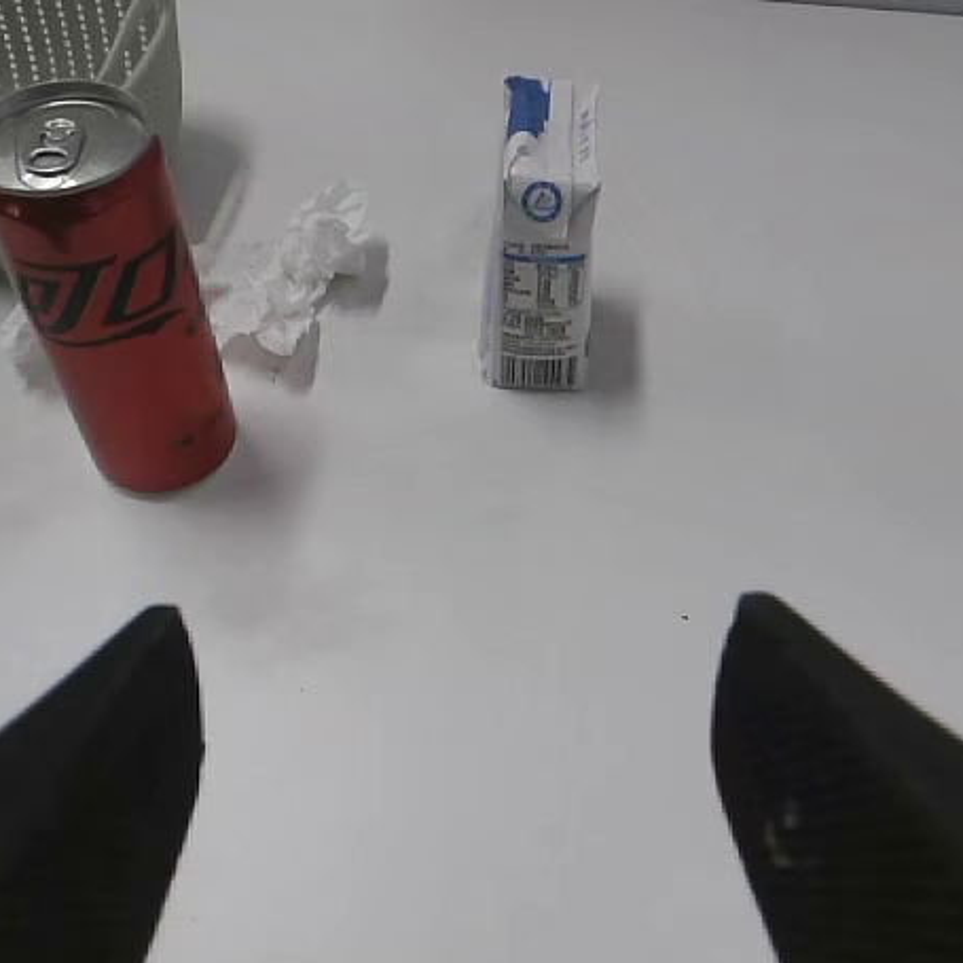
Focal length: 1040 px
Gripper should avoid the can @ (68, 170). Up or down in the image?
down
With a forward move of 30 centimeters, do the fingertips end up short of where they'd be level with the can @ (68, 170)? True or false?
false
gripper needs to line up with the can @ (68, 170) — move left or right?
left
